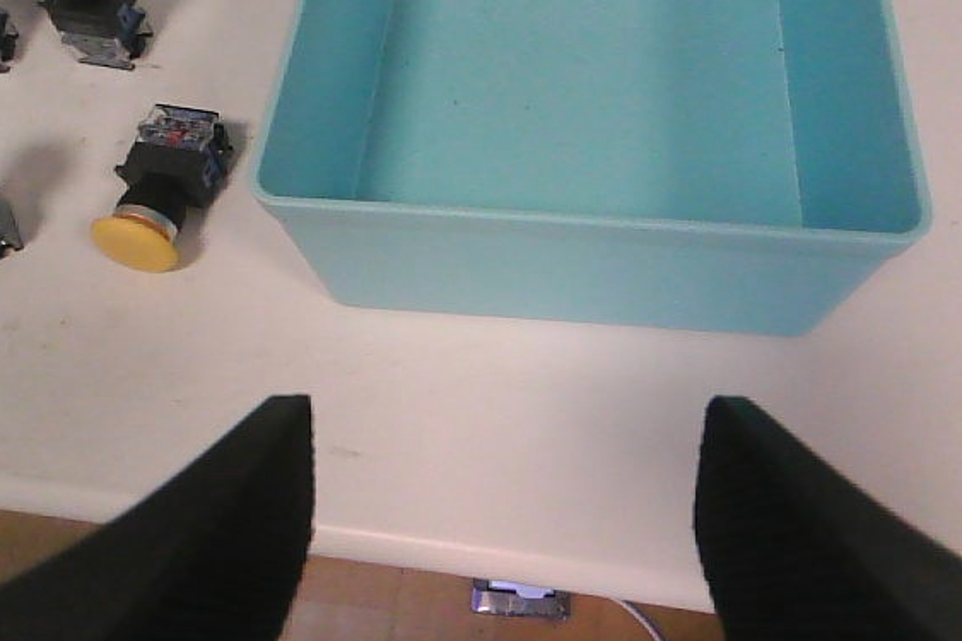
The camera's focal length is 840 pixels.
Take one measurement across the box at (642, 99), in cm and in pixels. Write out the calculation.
Physical size ≈ 23.3 cm
Opposite edges: (275, 99), (906, 99)
Size in pixels = 906 − 275 = 631 px
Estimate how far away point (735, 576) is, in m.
0.102
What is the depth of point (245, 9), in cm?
47.9
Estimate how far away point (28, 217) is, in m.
0.410
